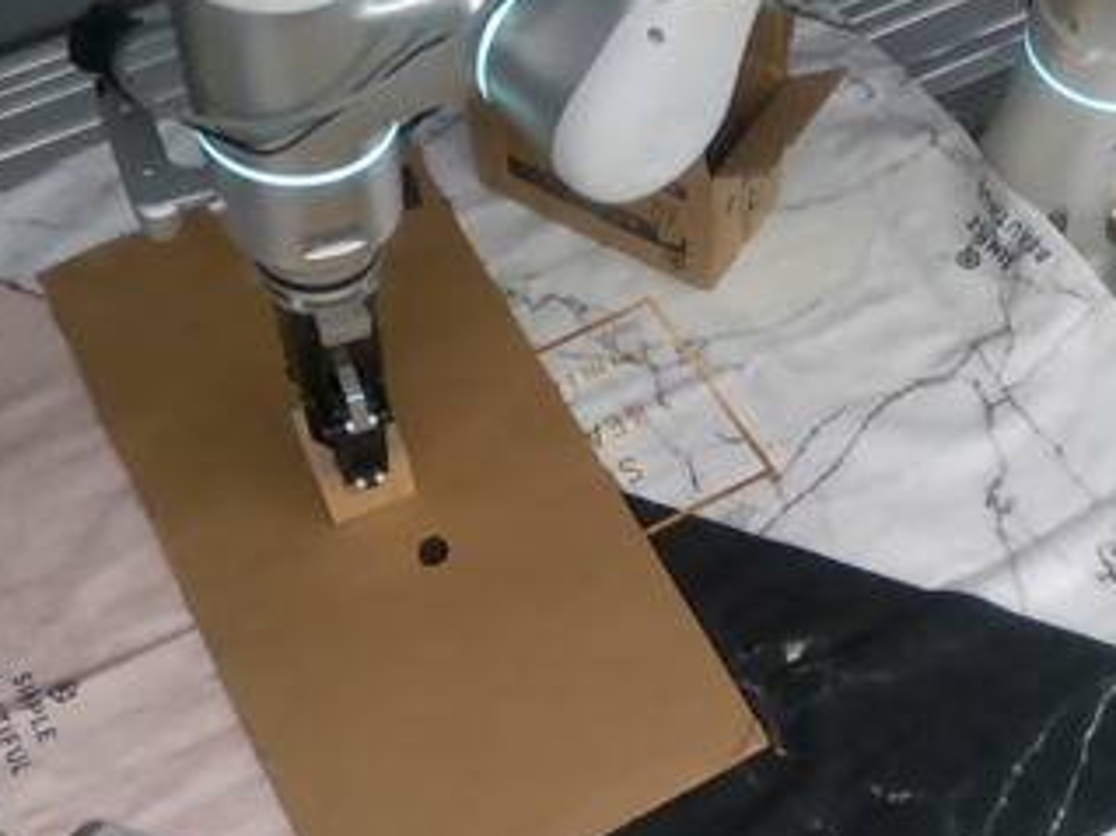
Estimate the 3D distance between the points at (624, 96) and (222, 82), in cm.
18.4
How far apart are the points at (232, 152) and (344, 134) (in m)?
0.055
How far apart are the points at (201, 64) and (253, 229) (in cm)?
10.7
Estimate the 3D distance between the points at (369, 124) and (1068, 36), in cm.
50.1
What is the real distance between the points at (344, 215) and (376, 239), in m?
0.036
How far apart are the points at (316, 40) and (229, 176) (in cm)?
11.3
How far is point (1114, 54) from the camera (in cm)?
104.5
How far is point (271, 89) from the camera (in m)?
0.729
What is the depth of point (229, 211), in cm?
82.1
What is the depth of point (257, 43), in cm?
70.6
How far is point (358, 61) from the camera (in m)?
0.734
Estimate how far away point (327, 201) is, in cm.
80.2
